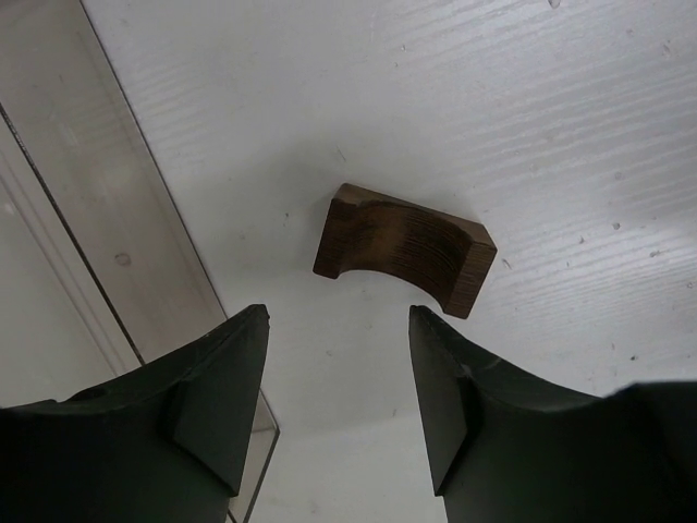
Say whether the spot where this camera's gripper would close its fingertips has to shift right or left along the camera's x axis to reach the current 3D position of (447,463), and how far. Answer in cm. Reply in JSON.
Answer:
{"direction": "right", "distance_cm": 2.6}

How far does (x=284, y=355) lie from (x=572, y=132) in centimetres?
15.5

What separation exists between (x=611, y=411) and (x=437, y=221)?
0.418 feet

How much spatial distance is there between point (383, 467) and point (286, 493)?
6.1 centimetres

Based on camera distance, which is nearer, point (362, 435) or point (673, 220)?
point (673, 220)

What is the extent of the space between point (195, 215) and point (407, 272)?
0.095m

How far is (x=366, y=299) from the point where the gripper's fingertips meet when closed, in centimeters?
4.3

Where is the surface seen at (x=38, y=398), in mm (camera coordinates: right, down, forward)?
(-178, 74, 240)

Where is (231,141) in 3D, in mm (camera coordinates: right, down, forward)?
(-48, -51, 171)

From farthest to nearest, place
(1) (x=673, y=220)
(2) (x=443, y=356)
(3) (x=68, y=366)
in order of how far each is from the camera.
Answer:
(3) (x=68, y=366), (1) (x=673, y=220), (2) (x=443, y=356)

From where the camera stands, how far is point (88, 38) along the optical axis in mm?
163

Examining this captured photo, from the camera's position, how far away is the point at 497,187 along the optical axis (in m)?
0.165

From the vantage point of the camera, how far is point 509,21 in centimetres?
14.4

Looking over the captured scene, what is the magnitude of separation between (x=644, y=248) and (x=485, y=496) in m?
0.143

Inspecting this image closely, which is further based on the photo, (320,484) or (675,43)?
(320,484)

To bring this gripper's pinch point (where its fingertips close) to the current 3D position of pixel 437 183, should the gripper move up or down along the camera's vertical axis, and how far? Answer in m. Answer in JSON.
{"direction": "up", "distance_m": 0.049}

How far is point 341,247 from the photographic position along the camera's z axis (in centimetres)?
15.2

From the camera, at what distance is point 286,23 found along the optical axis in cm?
15.3

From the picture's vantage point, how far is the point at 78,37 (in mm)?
163

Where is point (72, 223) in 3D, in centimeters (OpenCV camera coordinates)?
(-12.9, -2.0, 19.5)

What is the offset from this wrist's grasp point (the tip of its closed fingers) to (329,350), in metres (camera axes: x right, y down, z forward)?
(-0.005, 0.023, 0.054)

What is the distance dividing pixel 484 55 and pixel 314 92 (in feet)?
0.205

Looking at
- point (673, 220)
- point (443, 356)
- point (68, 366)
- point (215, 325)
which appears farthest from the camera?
point (68, 366)

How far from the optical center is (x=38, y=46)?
6.56 inches

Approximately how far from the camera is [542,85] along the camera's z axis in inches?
5.91

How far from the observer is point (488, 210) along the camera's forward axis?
169 millimetres

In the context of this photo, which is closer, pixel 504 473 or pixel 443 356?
pixel 504 473
